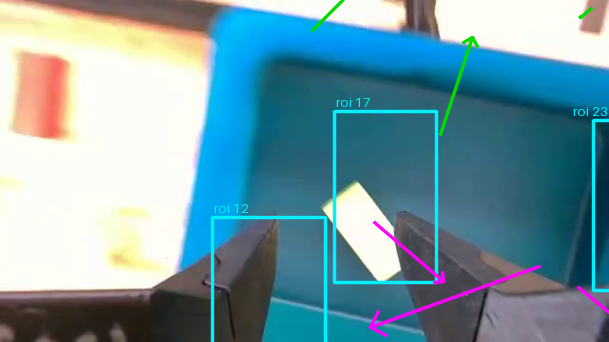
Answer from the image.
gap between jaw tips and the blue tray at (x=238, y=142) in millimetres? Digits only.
119
